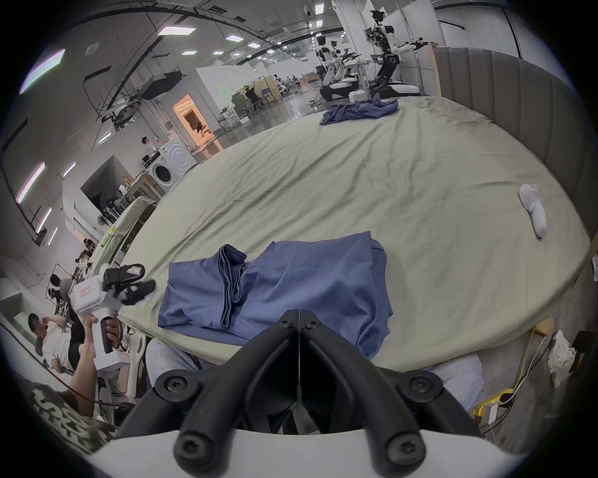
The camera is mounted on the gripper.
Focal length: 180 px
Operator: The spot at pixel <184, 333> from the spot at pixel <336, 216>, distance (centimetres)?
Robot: roughly 35 cm
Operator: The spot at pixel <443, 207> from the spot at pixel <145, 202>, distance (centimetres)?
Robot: roughly 228 cm
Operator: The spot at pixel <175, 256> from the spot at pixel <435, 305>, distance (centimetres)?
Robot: roughly 57 cm
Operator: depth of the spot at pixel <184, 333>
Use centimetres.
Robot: The depth is 25 cm.
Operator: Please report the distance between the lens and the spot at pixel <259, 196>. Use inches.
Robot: Estimated at 17 in.
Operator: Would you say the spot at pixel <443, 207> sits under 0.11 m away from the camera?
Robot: no
